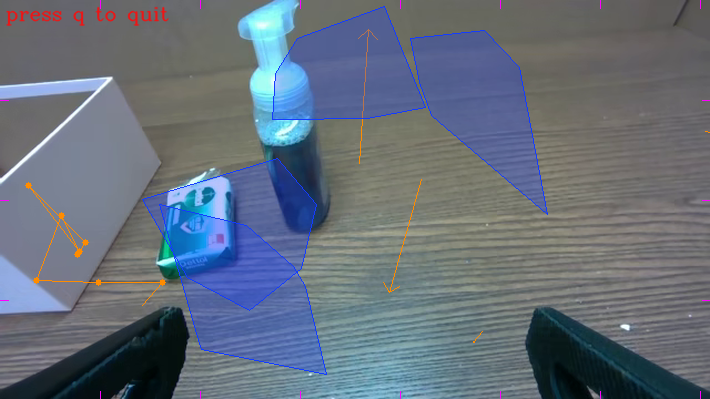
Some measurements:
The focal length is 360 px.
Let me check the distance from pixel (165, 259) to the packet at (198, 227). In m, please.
About 0.033 metres

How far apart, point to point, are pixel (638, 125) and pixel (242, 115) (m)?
About 0.461 metres

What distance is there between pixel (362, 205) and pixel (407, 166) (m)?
About 0.070 metres

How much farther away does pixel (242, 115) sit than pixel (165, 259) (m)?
About 0.198 metres

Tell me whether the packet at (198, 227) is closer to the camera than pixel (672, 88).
Yep

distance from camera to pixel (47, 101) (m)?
About 0.348 metres

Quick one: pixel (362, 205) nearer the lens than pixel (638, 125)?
Yep

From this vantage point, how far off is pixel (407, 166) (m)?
About 0.364 metres

